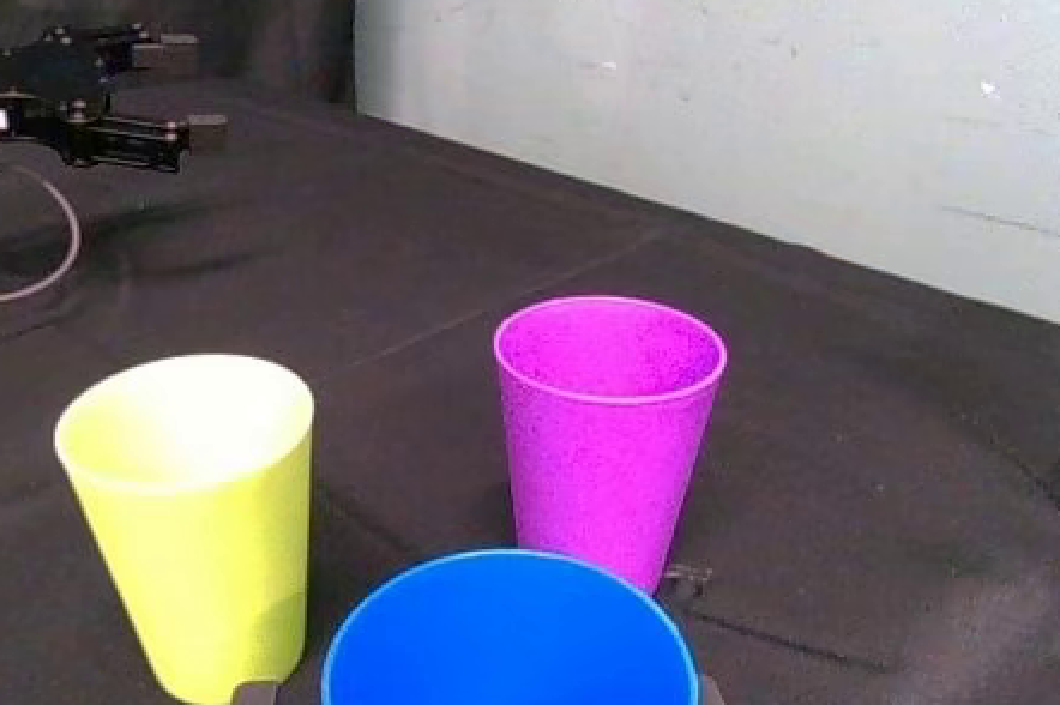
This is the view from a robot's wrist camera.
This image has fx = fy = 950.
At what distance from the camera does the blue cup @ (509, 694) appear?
It's about 19.1 centimetres away.
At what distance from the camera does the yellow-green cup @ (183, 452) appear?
It's about 26.4 centimetres away.
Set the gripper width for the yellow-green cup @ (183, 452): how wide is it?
It measures about 5.5 centimetres.
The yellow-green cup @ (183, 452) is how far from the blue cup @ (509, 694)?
About 12.1 centimetres.
